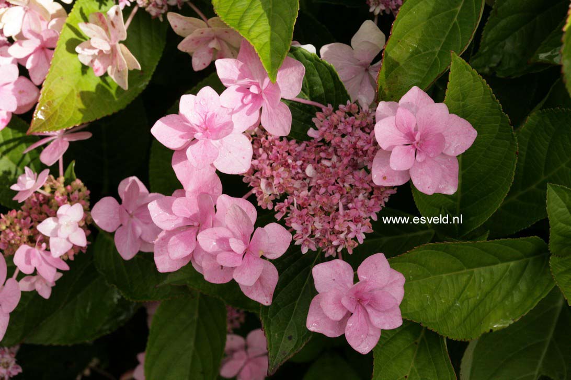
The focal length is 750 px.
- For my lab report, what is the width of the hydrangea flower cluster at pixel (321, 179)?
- From the image, the width of the hydrangea flower cluster at pixel (321, 179) is estimated at 65 millimeters.
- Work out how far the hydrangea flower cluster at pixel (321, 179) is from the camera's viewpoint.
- The depth of the hydrangea flower cluster at pixel (321, 179) is 318 millimeters.
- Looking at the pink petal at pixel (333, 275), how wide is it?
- To fit around the pink petal at pixel (333, 275), the fingers should spread 17 millimeters.
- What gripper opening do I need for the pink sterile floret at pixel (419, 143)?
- To grasp the pink sterile floret at pixel (419, 143), the gripper must open about 43 millimeters.
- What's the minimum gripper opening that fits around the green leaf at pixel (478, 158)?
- The real-world width of the green leaf at pixel (478, 158) is close to 47 millimeters.
